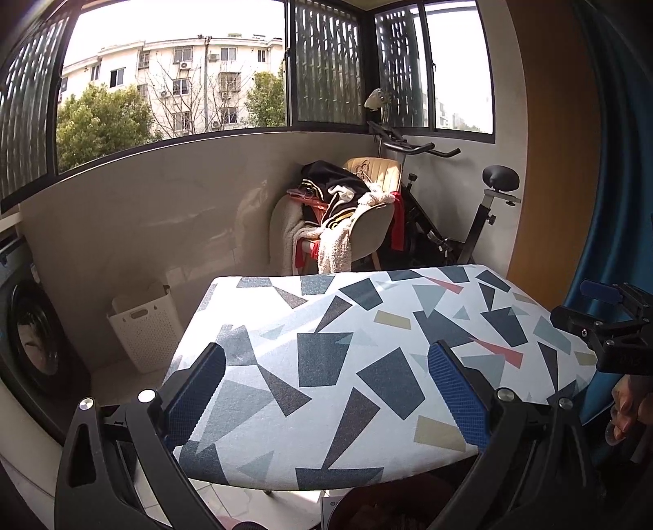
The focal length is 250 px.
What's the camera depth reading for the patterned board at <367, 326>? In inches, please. 21.3
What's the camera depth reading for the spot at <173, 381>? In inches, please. 3.0
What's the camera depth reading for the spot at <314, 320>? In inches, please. 22.4
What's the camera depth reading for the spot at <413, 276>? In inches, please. 29.2
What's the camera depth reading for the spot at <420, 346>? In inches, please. 18.6
